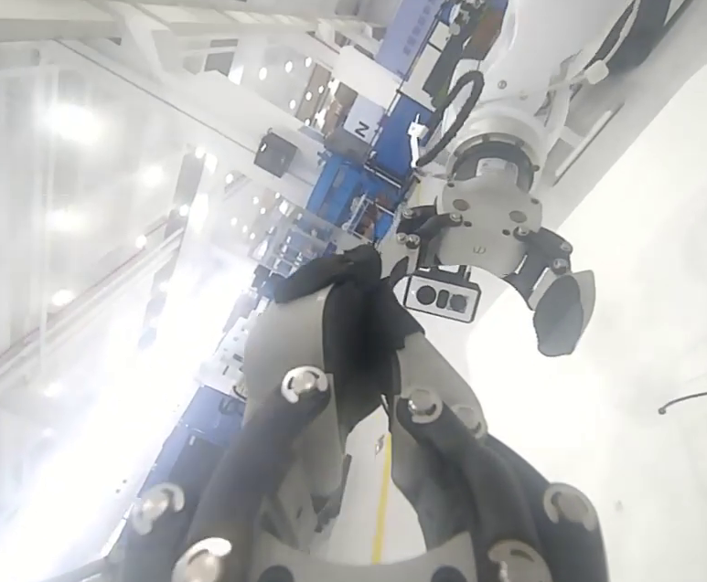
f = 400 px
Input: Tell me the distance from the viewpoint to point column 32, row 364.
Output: Around 1013 centimetres.
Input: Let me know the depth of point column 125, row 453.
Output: Close to 921 centimetres.
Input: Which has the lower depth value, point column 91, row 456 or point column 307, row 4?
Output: I'd say point column 91, row 456.
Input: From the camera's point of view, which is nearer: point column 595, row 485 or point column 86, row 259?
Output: Point column 595, row 485 sits closer.
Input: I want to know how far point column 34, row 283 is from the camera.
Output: Point column 34, row 283 sits about 973 centimetres away.
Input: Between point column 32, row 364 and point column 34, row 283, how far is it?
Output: About 201 centimetres apart.
